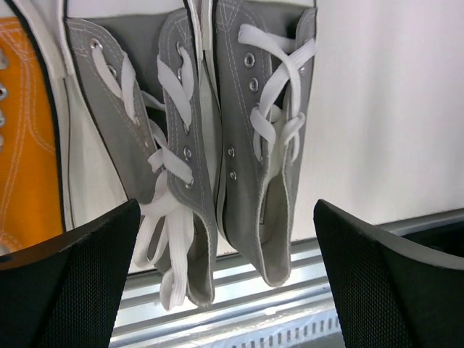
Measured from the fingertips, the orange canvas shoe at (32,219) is 0.131 m away.
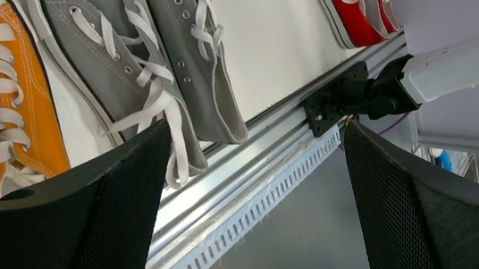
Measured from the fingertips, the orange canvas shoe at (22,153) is 0.189 m away.
